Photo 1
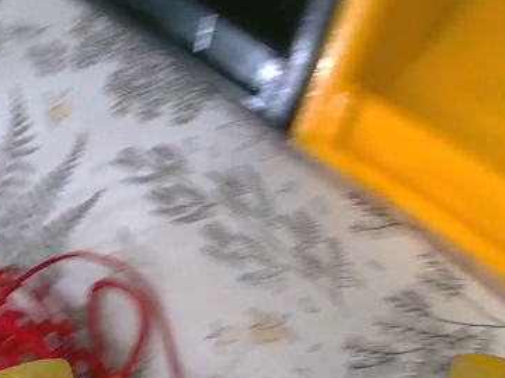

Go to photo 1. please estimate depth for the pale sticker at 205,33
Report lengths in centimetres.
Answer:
Roughly 19 centimetres.
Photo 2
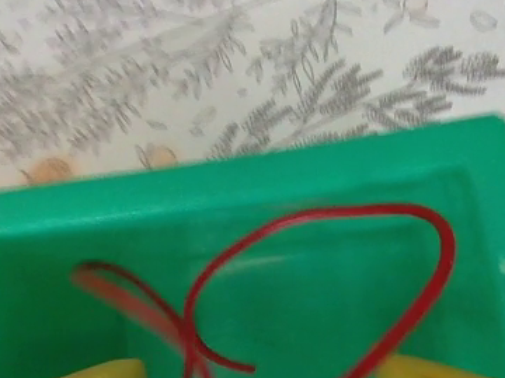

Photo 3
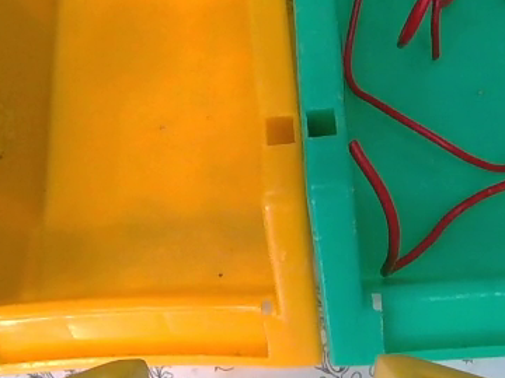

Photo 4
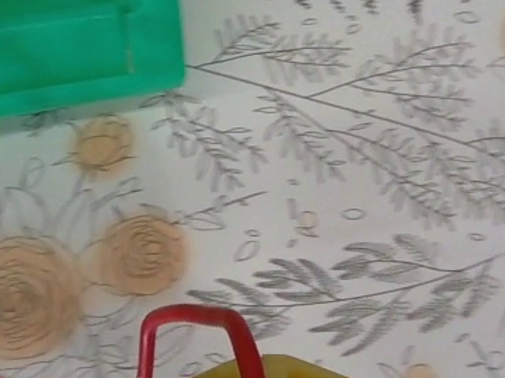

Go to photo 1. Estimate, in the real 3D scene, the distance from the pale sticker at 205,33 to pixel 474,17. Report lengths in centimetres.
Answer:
Roughly 11 centimetres.
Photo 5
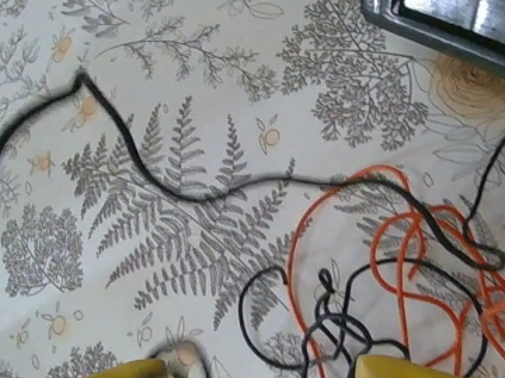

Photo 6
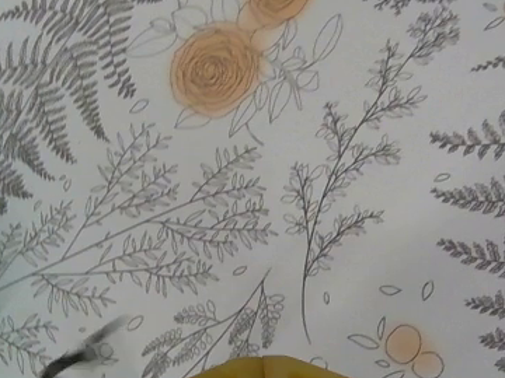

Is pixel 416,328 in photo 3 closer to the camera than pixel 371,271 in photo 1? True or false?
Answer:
True.
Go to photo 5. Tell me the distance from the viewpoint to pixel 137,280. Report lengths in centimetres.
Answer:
Roughly 26 centimetres.
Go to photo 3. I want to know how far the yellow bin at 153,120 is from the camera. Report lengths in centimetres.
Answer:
Roughly 22 centimetres.
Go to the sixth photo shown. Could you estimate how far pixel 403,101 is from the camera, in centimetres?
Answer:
Roughly 20 centimetres.
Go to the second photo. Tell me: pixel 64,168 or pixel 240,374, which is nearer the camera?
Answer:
Pixel 240,374.
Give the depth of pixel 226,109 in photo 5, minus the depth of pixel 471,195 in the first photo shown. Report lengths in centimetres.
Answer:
10 centimetres.
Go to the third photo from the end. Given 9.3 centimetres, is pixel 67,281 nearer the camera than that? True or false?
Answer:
False.
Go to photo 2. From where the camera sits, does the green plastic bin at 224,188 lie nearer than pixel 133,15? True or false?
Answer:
True.
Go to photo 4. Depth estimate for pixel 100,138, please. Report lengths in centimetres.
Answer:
Roughly 18 centimetres.
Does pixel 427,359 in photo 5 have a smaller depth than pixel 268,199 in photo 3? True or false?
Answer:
False.
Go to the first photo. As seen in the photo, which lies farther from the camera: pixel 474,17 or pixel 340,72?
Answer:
Pixel 474,17.
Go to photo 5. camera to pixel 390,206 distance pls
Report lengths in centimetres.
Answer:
Roughly 21 centimetres.
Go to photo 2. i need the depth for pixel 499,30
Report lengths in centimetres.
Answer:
Roughly 19 centimetres.
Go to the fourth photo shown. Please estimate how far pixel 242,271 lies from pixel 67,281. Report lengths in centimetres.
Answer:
Roughly 6 centimetres.
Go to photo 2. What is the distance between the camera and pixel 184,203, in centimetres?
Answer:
Roughly 11 centimetres.
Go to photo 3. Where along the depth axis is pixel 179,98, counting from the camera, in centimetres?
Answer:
Roughly 22 centimetres.
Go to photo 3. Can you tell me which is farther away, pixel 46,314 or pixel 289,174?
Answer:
Pixel 46,314.
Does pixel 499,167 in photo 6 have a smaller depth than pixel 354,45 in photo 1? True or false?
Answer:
False.
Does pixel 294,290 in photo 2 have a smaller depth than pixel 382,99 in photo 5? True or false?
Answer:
True.
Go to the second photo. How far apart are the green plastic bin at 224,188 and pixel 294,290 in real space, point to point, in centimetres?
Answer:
Roughly 8 centimetres.
